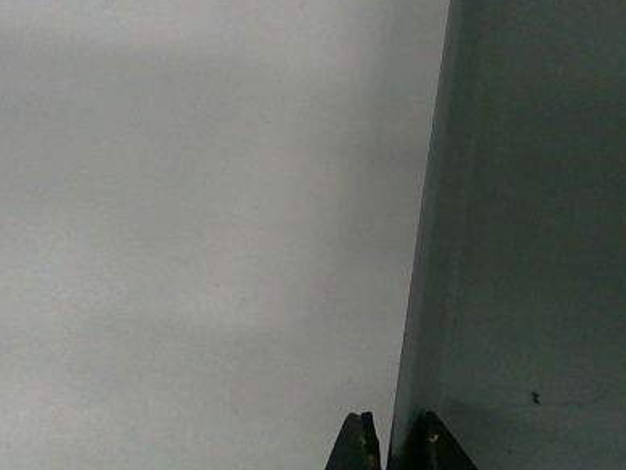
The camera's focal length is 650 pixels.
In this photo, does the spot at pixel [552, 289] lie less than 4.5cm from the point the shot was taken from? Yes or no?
no
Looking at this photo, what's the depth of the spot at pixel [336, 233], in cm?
approx. 14.4cm
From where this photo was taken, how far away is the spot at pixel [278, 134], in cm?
approx. 15.1cm
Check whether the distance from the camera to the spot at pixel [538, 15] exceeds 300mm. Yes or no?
no
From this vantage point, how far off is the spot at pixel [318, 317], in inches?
approx. 5.5in
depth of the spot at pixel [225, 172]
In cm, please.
approx. 14.8cm
